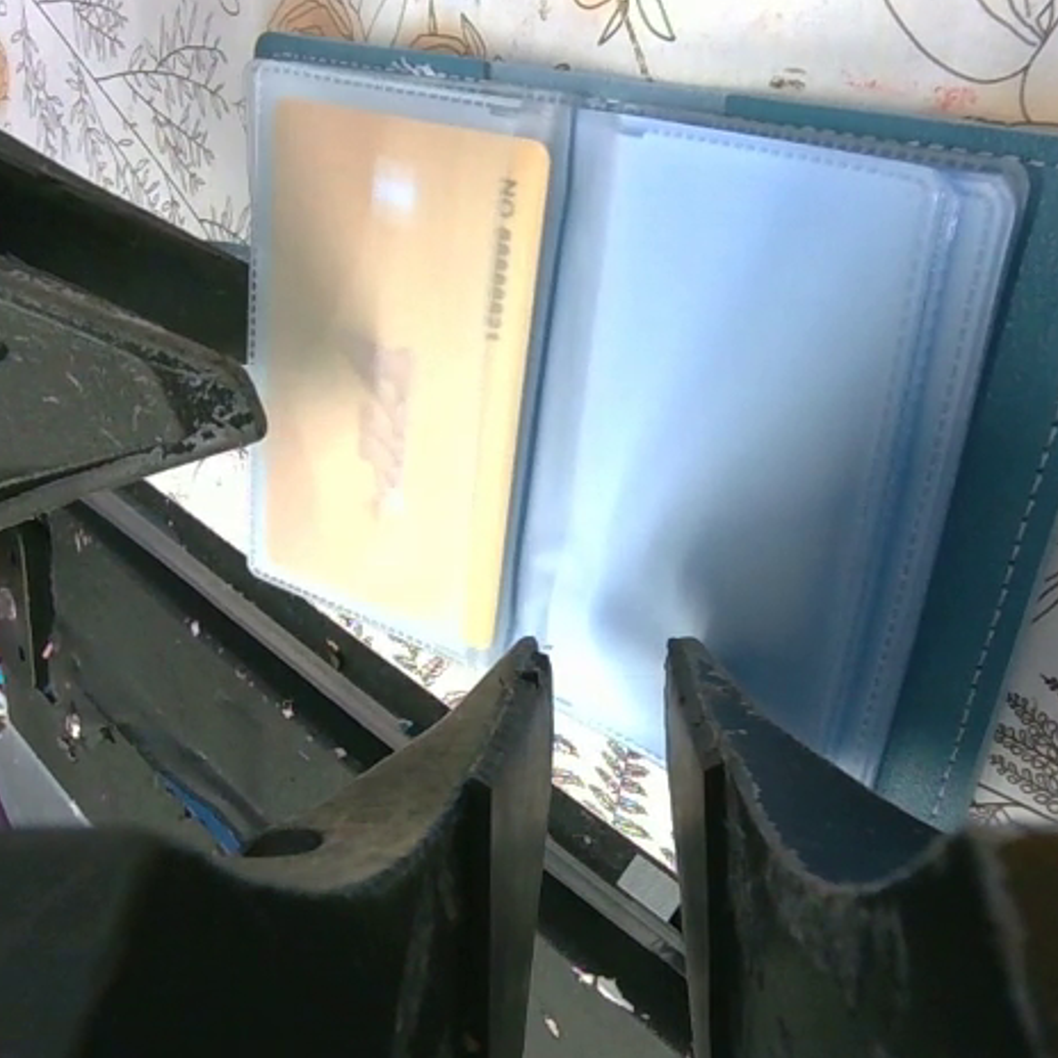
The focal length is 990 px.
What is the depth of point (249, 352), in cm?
18.4
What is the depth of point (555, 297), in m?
0.152
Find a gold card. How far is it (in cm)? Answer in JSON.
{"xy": [407, 226], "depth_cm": 16.0}
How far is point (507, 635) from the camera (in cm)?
17.5
